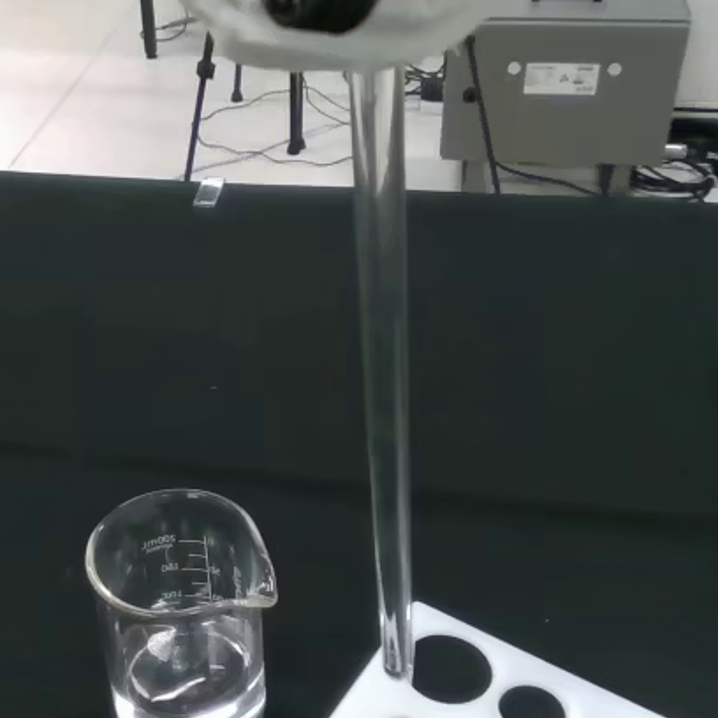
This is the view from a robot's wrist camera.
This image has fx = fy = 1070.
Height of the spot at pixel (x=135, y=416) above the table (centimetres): 0.0
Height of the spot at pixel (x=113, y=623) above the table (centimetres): 8.4
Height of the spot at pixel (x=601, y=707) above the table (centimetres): 8.8
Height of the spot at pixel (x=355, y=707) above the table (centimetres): 8.8
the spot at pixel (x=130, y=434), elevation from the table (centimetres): 0.0
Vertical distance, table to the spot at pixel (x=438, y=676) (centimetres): 7.8
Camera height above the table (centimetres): 39.6
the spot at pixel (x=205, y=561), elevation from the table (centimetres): 5.9
